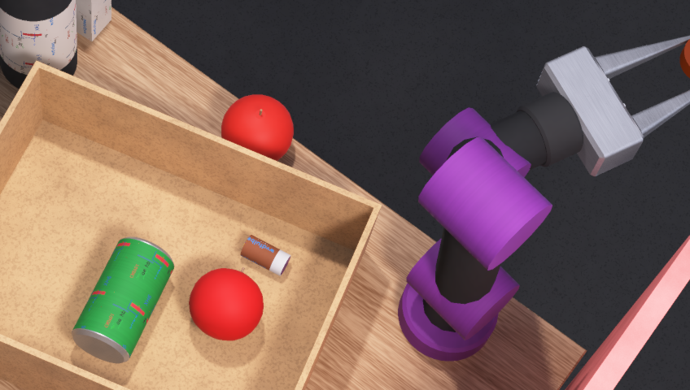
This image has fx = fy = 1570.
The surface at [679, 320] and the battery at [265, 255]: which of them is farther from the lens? surface at [679, 320]
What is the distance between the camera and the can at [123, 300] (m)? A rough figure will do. 1.6
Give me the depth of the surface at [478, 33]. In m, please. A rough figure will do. 3.0
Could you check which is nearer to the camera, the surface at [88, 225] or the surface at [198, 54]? surface at [88, 225]
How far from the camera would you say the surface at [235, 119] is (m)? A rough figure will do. 1.7
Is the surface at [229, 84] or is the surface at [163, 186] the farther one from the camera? surface at [229, 84]
